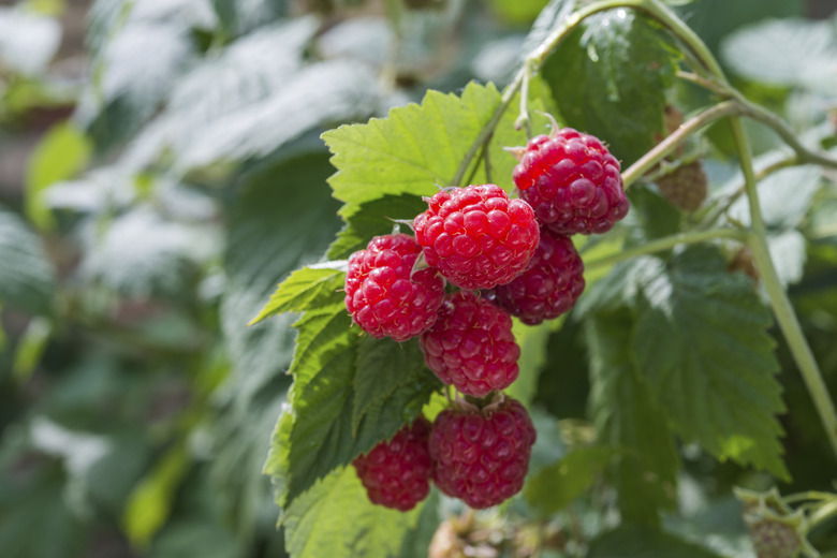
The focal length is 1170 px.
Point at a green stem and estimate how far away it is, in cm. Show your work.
Location: (665, 245)
Edge pixels: (584, 264), (745, 232)
Size in pixels = sqrt((745 - 584)^2 + (264 - 232)^2) = 164 px
True size ≈ 3.1 cm
Distance = focal length * true size / size in pixels = 1170 * 3.1 / 164 = 22.1 cm
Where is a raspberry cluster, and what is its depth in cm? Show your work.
Location: (481, 320)
Edge pixels: (400, 507), (555, 127)
Size in pixels = sqrt((555 - 400)^2 + (507 - 127)^2) = 410 px
True size ≈ 6.9 cm
Distance = focal length * true size / size in pixels = 1170 * 6.9 / 410 = 19.7 cm
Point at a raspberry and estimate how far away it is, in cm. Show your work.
Location: (476, 235)
Edge pixels: (413, 225), (537, 244)
Size in pixels = sqrt((537 - 413)^2 + (244 - 225)^2) = 125 px
True size ≈ 2.0 cm
Distance = focal length * true size / size in pixels = 1170 * 2.0 / 125 = 18.7 cm
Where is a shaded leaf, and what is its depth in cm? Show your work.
Location: (711, 360)
Edge pixels: (673, 259), (780, 478)
Size in pixels = sqrt((780 - 673)^2 + (478 - 259)^2) = 244 px
True size ≈ 5.1 cm
Distance = focal length * true size / size in pixels = 1170 * 5.1 / 244 = 24.5 cm
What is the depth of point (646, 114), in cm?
22.6
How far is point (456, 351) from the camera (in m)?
0.19
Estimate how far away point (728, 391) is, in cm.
24.2
